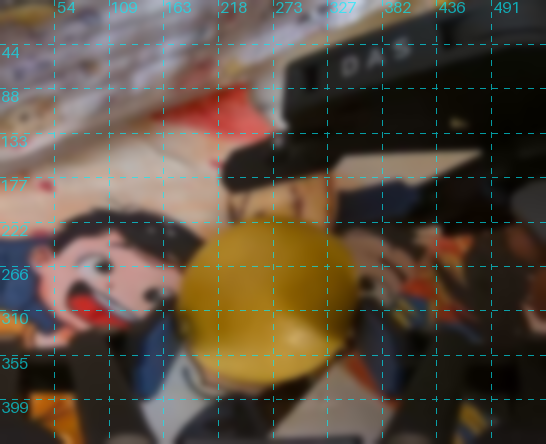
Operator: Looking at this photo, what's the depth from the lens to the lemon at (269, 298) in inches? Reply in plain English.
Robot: Measured from the camera, the lemon at (269, 298) is 5.2 in away.
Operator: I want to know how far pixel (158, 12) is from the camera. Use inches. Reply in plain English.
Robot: In this image, the depth of pixel (158, 12) is roughly 6.2 in.
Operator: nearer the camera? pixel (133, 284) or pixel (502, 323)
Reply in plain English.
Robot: In the depth comparison of pixel (133, 284) and pixel (502, 323), the closer one is pixel (133, 284).
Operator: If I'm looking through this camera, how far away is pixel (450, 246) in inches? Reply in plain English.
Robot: In camera coordinates, pixel (450, 246) has a depth of 10.0 in.
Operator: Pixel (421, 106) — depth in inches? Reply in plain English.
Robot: Pixel (421, 106) sits 4.7 in from the camera.
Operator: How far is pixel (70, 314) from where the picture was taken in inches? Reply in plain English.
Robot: The scene depth at pixel (70, 314) is 6.3 in.
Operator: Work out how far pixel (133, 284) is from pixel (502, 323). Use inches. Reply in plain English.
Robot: The actual distance between pixel (133, 284) and pixel (502, 323) is close to 6.9 in.
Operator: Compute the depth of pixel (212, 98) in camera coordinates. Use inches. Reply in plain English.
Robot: In this image, the depth of pixel (212, 98) is roughly 11.1 in.
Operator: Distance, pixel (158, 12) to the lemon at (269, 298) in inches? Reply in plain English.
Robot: The vector from pixel (158, 12) to the lemon at (269, 298) has a length of 4.2 in.
